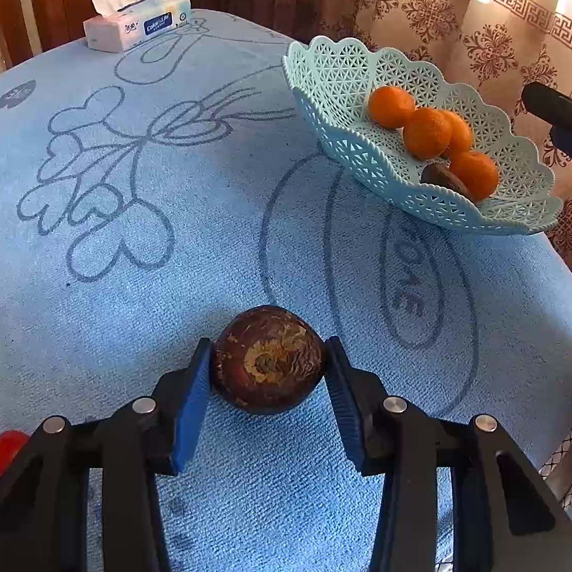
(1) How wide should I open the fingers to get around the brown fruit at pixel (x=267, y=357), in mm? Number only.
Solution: 37
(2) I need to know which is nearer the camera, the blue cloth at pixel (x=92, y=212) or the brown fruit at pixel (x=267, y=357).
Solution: brown fruit
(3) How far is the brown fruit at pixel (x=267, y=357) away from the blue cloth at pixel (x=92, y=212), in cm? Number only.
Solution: 13.7
